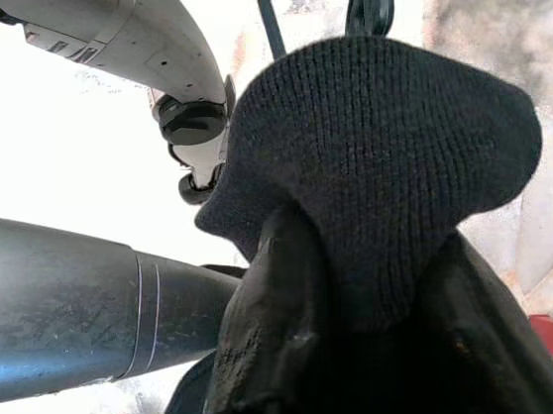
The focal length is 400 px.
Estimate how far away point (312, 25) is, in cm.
82.9
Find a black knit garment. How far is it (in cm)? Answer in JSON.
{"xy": [393, 141], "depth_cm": 5.9}
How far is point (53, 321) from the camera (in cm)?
19.3
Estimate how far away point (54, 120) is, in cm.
85.6
